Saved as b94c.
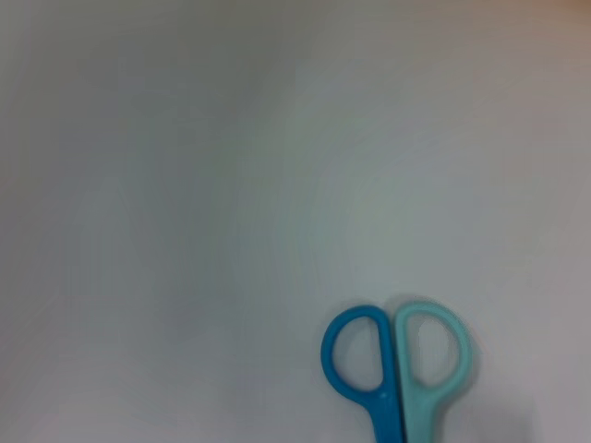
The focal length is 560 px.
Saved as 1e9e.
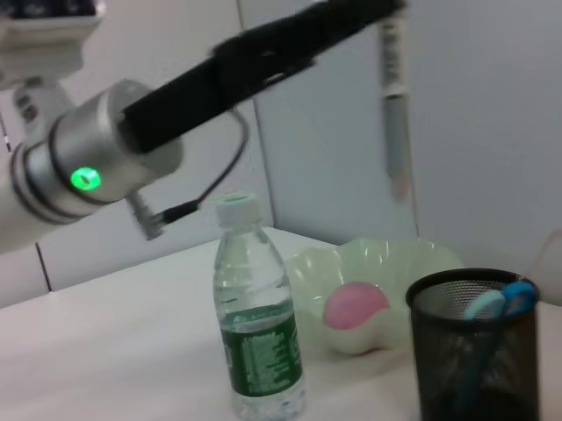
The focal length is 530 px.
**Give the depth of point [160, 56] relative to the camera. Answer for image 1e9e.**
87 centimetres

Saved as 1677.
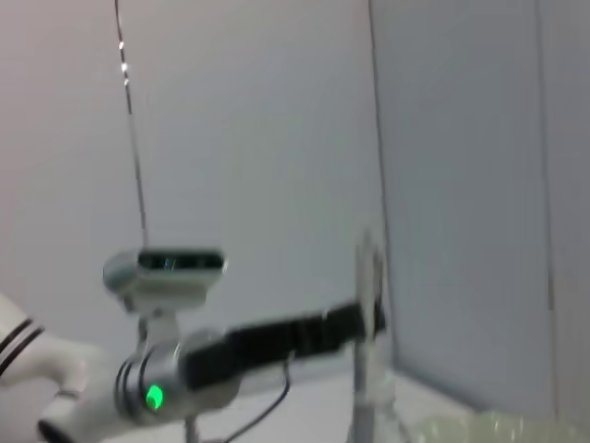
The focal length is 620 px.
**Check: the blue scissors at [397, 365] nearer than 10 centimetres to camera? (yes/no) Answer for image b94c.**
no

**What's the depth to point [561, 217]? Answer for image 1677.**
69 centimetres

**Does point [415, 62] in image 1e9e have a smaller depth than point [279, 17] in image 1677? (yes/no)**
yes

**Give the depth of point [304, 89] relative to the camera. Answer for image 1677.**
100 centimetres

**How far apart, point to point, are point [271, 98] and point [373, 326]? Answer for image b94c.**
10 centimetres

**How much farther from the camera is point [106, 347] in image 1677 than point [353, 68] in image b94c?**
70 centimetres

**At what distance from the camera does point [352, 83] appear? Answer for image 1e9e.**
71 centimetres

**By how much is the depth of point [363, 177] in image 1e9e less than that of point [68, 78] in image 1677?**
13 centimetres

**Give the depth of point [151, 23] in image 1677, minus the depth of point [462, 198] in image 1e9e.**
31 centimetres

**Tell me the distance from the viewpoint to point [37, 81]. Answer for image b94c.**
24 centimetres

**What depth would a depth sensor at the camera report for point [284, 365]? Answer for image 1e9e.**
40 centimetres

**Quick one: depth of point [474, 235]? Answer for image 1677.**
84 centimetres

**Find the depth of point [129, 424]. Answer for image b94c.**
22 centimetres

